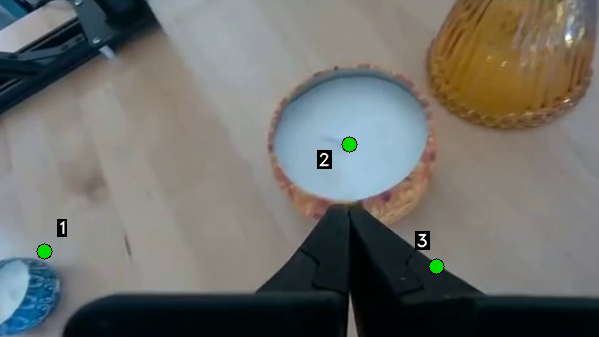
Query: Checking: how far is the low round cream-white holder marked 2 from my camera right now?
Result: 127 mm
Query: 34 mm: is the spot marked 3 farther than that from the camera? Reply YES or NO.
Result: YES
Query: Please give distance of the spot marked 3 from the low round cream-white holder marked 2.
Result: 66 mm
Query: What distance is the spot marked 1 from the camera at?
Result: 360 mm
